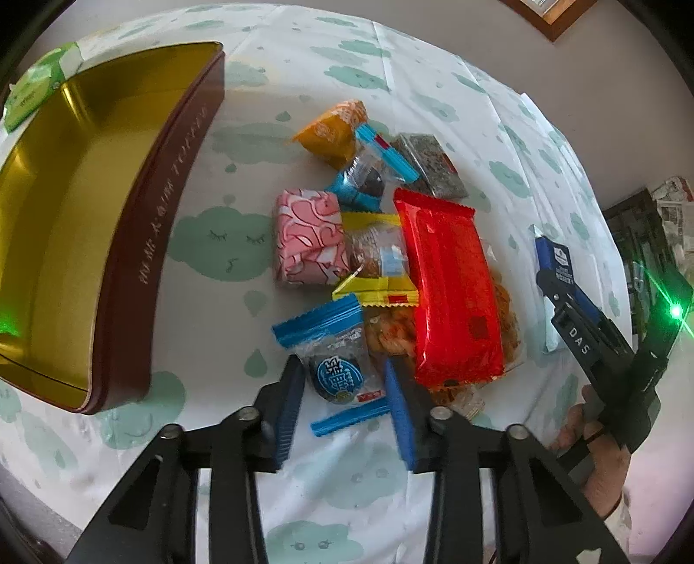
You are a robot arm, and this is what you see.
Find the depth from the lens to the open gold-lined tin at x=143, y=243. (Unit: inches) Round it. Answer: 4 in
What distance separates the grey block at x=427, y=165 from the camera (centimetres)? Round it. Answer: 16 cm
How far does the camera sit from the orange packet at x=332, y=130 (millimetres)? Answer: 134 mm
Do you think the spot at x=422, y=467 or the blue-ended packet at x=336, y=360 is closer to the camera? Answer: the spot at x=422, y=467
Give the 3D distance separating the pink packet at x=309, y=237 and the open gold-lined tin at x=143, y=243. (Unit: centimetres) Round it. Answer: 8 cm
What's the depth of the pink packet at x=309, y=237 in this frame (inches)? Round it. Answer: 5 in
